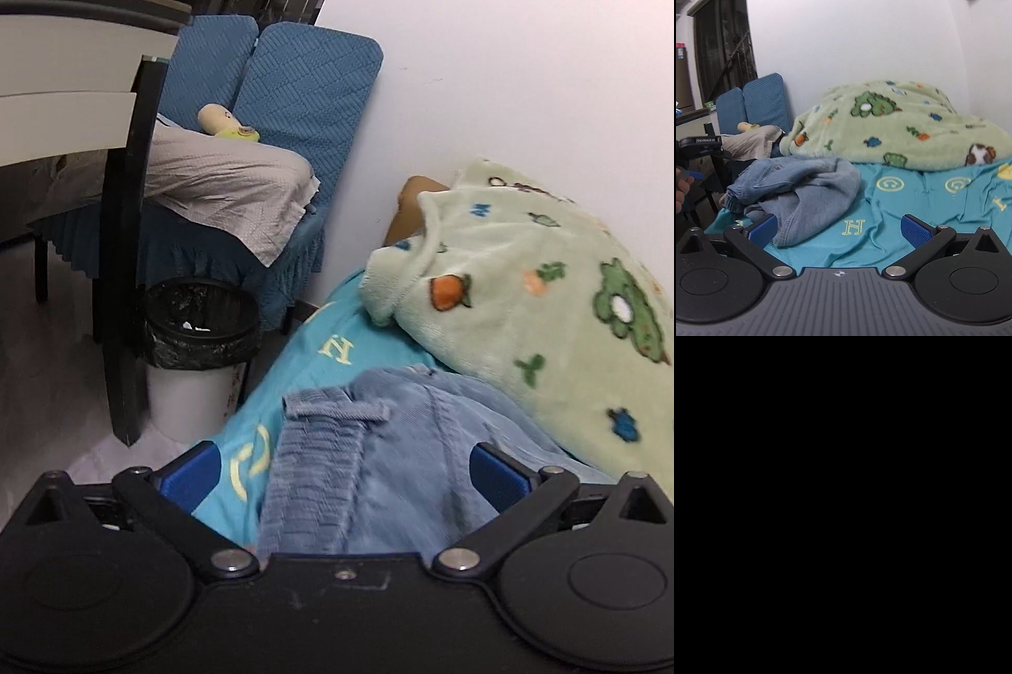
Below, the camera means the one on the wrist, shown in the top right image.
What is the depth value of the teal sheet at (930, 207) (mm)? 376mm
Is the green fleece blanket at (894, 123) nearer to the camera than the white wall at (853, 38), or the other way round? the green fleece blanket
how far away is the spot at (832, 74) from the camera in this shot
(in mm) 1145mm
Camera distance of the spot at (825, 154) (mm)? 664mm
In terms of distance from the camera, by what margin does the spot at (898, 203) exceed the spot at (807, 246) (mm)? 80mm
